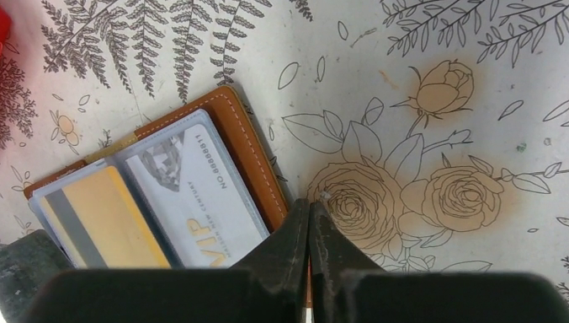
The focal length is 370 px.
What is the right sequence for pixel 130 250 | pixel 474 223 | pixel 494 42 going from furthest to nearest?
pixel 130 250 > pixel 474 223 > pixel 494 42

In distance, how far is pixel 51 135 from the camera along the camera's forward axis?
7.97 inches

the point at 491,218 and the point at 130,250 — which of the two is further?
the point at 130,250

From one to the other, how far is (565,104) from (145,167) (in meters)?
0.161

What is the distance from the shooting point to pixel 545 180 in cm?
11.3

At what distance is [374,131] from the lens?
13.1cm

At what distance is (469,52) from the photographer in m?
0.110

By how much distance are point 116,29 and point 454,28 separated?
13.7 cm

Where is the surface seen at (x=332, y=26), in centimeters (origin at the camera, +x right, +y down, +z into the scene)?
(1.7, -4.6, 12.5)

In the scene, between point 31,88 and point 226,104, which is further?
point 31,88

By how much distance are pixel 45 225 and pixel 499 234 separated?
0.738 feet

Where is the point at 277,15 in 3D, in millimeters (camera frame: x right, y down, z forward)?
(-2, -52, 131)

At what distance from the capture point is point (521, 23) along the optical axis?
0.102m

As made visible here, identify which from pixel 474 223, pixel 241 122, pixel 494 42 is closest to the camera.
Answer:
pixel 494 42

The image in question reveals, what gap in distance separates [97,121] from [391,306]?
0.616 ft

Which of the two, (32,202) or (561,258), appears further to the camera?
(32,202)

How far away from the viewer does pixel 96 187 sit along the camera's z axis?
0.181 m

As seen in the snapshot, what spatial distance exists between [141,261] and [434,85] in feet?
0.516

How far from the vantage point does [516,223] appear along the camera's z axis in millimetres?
121

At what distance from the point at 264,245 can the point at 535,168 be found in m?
0.091

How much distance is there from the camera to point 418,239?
137 millimetres

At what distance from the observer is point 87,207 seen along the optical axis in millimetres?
188

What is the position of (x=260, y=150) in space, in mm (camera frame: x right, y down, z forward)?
(-9, -4, 149)
